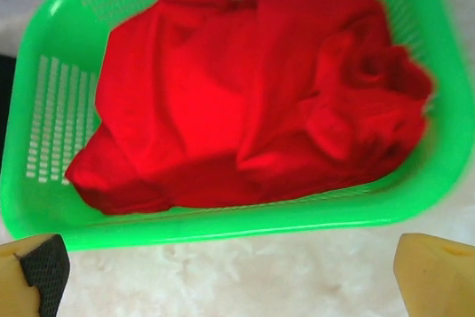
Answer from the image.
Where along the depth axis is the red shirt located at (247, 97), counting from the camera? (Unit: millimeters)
275 millimeters, roughly.
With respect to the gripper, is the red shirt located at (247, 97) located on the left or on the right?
Right, judging by the image.
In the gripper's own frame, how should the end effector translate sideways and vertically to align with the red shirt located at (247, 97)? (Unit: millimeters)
You'd move 14 millimeters to the right and 32 millimeters down.
